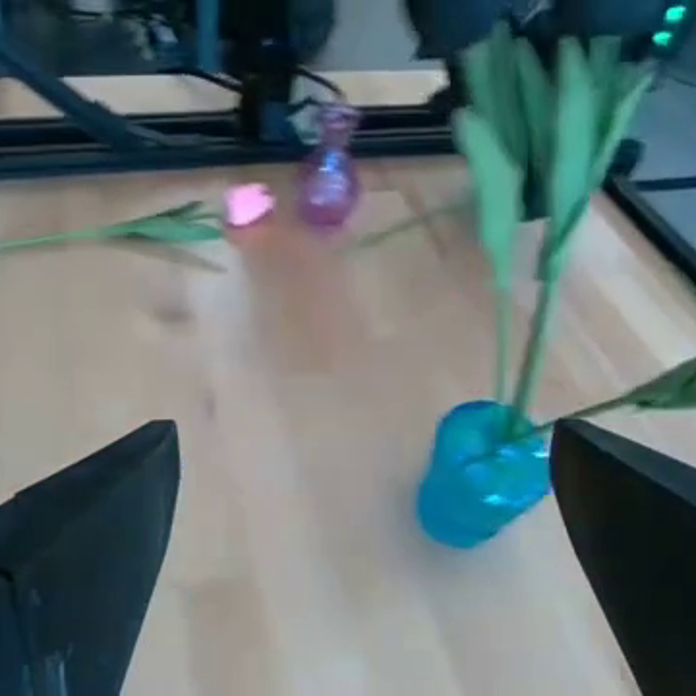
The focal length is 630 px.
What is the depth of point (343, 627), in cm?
36.1
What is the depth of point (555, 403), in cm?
49.1
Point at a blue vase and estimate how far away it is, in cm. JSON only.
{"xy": [486, 474], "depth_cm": 34.7}
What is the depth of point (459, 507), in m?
0.367
